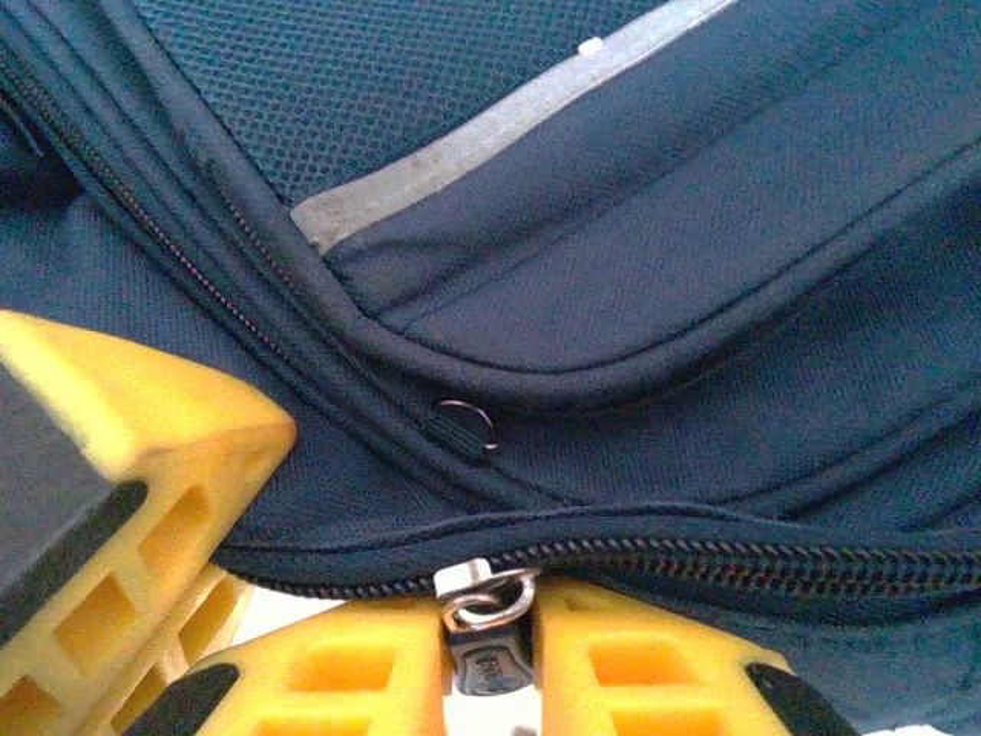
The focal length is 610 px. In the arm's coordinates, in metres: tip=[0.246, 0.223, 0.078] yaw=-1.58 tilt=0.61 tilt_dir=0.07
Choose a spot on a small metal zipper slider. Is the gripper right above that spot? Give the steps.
Small metal zipper slider: pixel (488, 604)
Where the gripper would land: (494, 602)
Offset right in the picture: about 0.000 m
Offset up in the picture: about 0.003 m
Picture right, in the arm's axes = (cos(yaw), sin(yaw)) = (cos(-1.58), sin(-1.58)) = (-0.009, -1.000)
Picture up, in the arm's axes = (-sin(yaw), cos(yaw)) = (1.000, -0.009)
Move = offset right * picture right + offset up * picture up = 0.000 * (-0.009, -1.000) + 0.003 * (1.000, -0.009) = (0.003, 0.000) m
New position = tip + move = (0.246, 0.223) + (0.003, 0.000) = (0.249, 0.223) m
Distance to move = sqrt(0.003^2 + 0.000^2) = 0.003 m
Lined up (within 0.02 m)? 0.003 < 0.02, so yes
